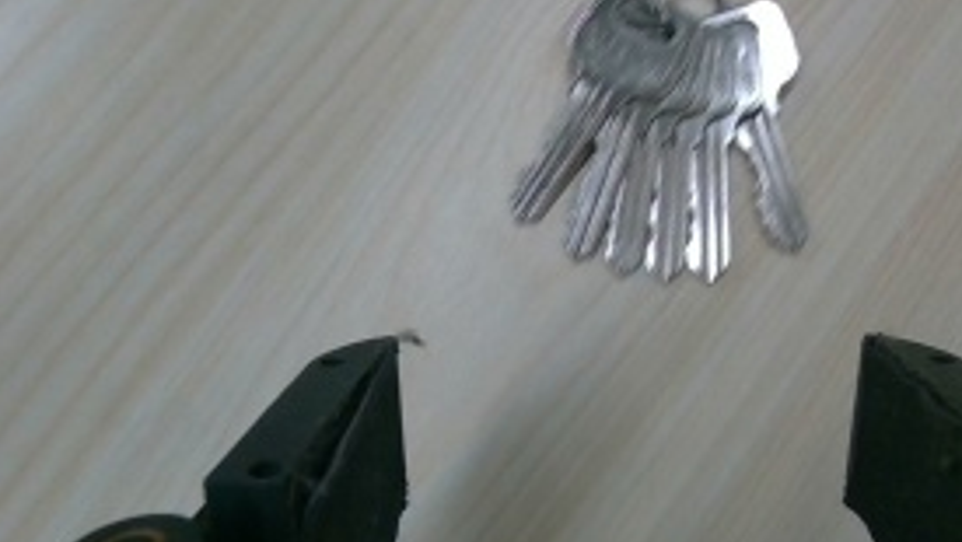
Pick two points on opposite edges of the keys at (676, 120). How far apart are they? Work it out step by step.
Actual size ≈ 4.9 cm
Edges: (572, 81), (788, 162)
Apparent size = sqrt((788 - 572)^2 + (162 - 81)^2) = 231 px
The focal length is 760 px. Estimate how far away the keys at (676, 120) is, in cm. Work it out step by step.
Depth = focal length * actual size / apparent size = 760 * 4.9 / 231 = 16.1 cm
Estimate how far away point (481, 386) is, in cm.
15.0
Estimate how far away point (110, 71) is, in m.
0.162
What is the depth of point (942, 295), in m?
0.156
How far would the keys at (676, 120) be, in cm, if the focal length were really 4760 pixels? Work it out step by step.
Depth = focal length * actual size / apparent size = 4760 * 4.9 / 231 = 101.0 cm
